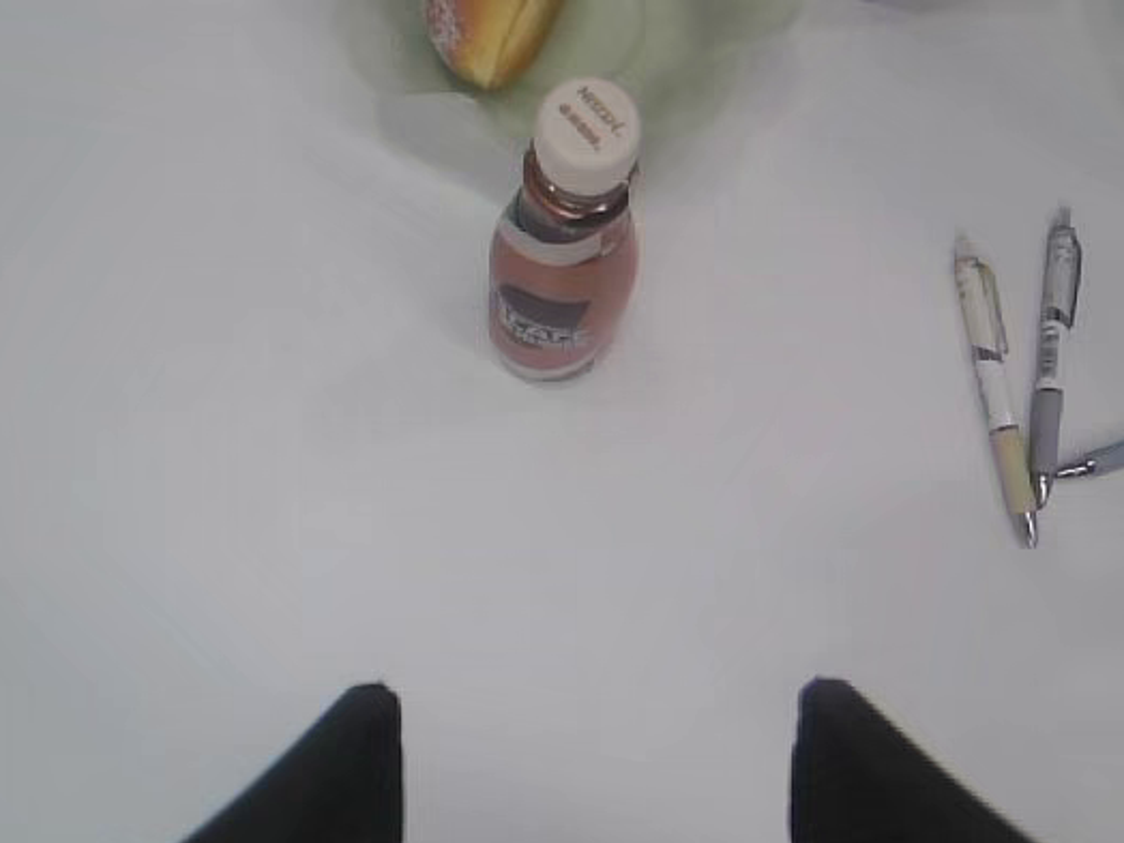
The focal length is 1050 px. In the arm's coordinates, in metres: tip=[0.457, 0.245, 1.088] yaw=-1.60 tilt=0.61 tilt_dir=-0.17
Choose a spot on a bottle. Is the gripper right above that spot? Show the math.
Bottle: at (565, 247)
Going straight down, the gripper lands at: (505, 740)
Offset right in the picture ~ 0.011 m
Offset up in the picture ~ 0.165 m
Picture right, in the arm's axes = (cos(yaw), sin(yaw)) = (cos(-1.60), sin(-1.60)) = (-0.029, -1.000)
Picture up, in the arm's axes = (-sin(yaw), cos(yaw)) = (1.000, -0.029)
Move = offset right * picture right + offset up * picture up = 0.011 * (-0.029, -1.000) + 0.165 * (1.000, -0.029) = (0.165, -0.016) m
Goal = tip + move = (0.457, 0.245) + (0.165, -0.016) = (0.622, 0.229) m
Distance to move = sqrt(0.165**2 + (-0.016)**2) = 0.166 m
Lined up (within 0.02 m)? 0.166 >= 0.02, so no
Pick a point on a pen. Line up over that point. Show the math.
Pen: at (979, 301)
Going straight down, the gripper lands at: (505, 740)
Offset right in the picture ~ 0.216 m
Offset up in the picture ~ 0.203 m
Picture right, in the arm's axes = (cos(yaw), sin(yaw)) = (cos(-1.60), sin(-1.60)) = (-0.029, -1.000)
Picture up, in the arm's axes = (-sin(yaw), cos(yaw)) = (1.000, -0.029)
Move = offset right * picture right + offset up * picture up = 0.216 * (-0.029, -1.000) + 0.203 * (1.000, -0.029) = (0.197, -0.222) m
Goal = tip + move = (0.457, 0.245) + (0.197, -0.222) = (0.654, 0.023) m
Distance to move = sqrt(0.197**2 + (-0.222)**2) = 0.297 m
Already lined up (within 0.02 m)? 0.297 >= 0.02, so no
